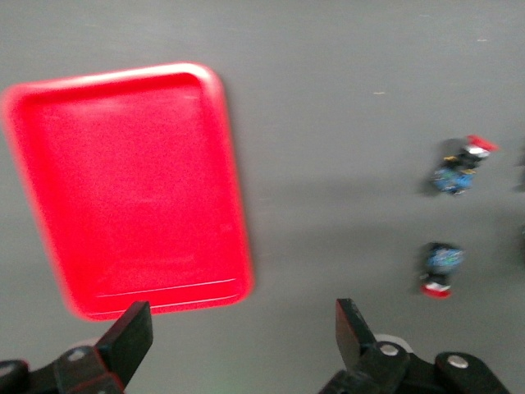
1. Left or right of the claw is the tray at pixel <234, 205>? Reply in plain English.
With respect to the fingers, the tray at pixel <234, 205> is located on the left.
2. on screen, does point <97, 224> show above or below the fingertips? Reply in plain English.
In the picture, point <97, 224> is above the fingertips.
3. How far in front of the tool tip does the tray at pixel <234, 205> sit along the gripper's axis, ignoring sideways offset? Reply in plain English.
The forward distance from the fingertips along the approach axis to the tray at pixel <234, 205> is 268 mm.
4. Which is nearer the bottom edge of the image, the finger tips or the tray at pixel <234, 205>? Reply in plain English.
The finger tips are closer to the bottom edge than the tray at pixel <234, 205>.
